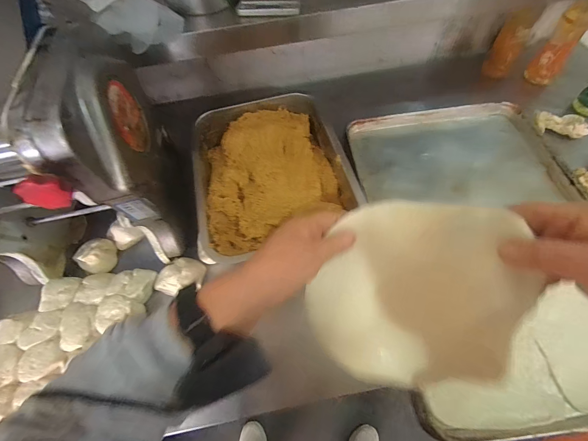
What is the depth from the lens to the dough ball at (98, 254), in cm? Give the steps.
Edges: (72, 257), (118, 257)
Real size across the line of sight: about 9.2 cm
Size in the image = 118 - 72 = 46 px
Focal length: about 290 px
Depth = focal length * real size / size in the image = 290 * 9.2 / 46 = 58.0 cm
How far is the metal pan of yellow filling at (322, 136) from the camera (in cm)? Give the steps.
Edges: (197, 254), (357, 179)
Real size across the line of sight: about 33.6 cm
Size in the image = sqrt((357 - 197)^2 + (254 - 179)^2) = 177 px
Depth = focal length * real size / size in the image = 290 * 33.6 / 177 = 55.1 cm
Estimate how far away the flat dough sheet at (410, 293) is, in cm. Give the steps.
Edges: (304, 290), (542, 290)
Real size across the line of sight: about 22.1 cm
Size in the image = 542 - 304 = 238 px
Depth = focal length * real size / size in the image = 290 * 22.1 / 238 = 26.9 cm
